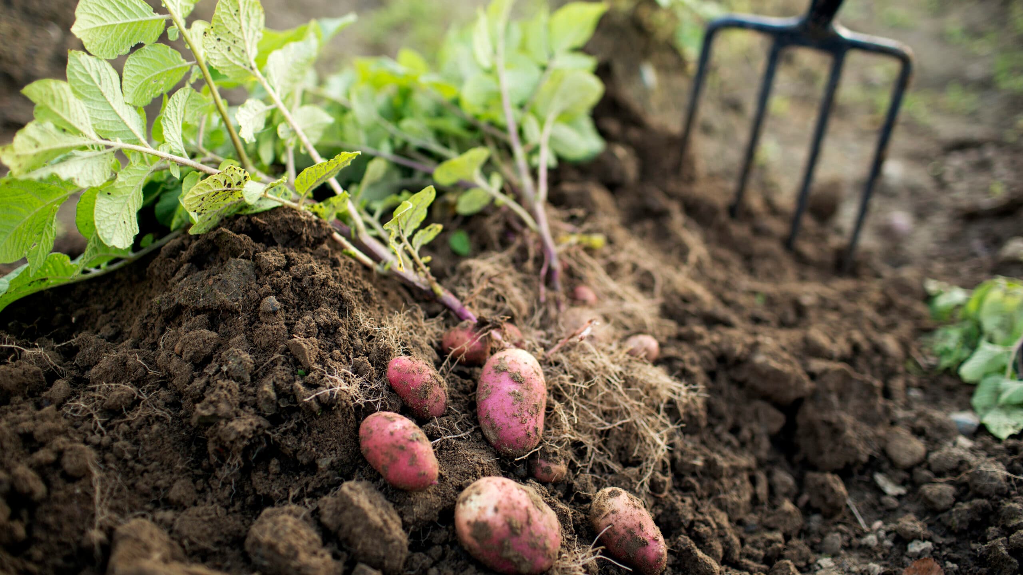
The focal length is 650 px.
Q1. What would you say the width of the pale green stem near [308, 145] is (inches)?
A1. The real width of the pale green stem near [308, 145] is roughly 0.3 inches.

Q2. Which is closer to the camera if you compare the pale green stem near [308, 145] and the plant stem near [527, 176]?
A2. For the pale green stem near [308, 145] versus the plant stem near [527, 176], closer to the camera is the pale green stem.

Q3. How far is the purple plant stem near [405, 275] from where the picture was taken (inches)?
A3. The estimated depth of the purple plant stem near [405, 275] from the camera is 19.4 inches.

